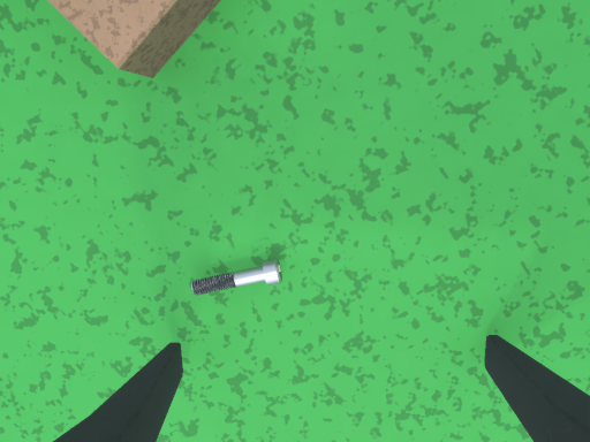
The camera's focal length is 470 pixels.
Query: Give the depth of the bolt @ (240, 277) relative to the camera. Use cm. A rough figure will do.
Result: 14 centimeters
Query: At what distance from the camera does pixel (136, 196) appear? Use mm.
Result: 141 millimeters
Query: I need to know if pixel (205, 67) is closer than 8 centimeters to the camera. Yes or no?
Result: no
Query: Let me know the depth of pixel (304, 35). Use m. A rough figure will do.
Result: 0.13 meters
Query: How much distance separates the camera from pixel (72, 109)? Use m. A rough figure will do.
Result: 0.14 meters
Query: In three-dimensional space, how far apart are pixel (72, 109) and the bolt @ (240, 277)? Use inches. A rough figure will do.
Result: 3 inches
